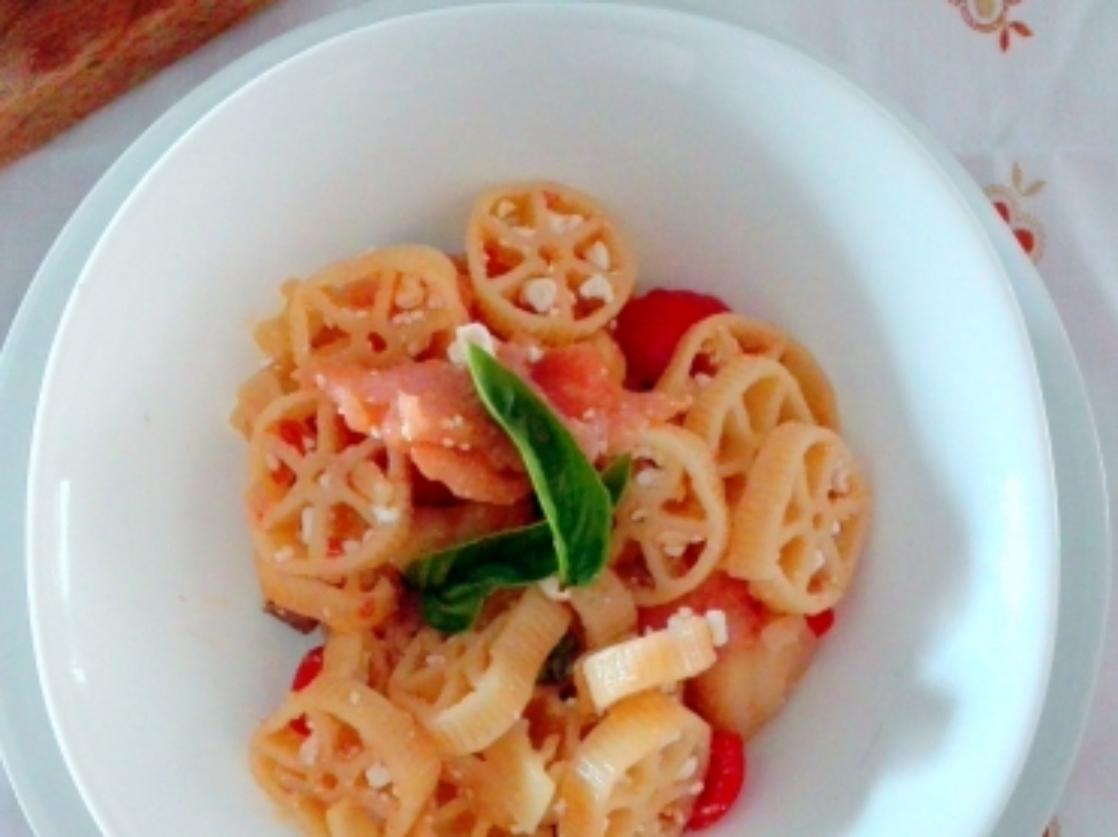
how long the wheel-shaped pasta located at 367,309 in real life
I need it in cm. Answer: 4.3 centimetres.
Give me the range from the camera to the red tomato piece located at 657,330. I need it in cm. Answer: 45.2 centimetres.
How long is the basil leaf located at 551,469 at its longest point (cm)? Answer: 5.0 centimetres.
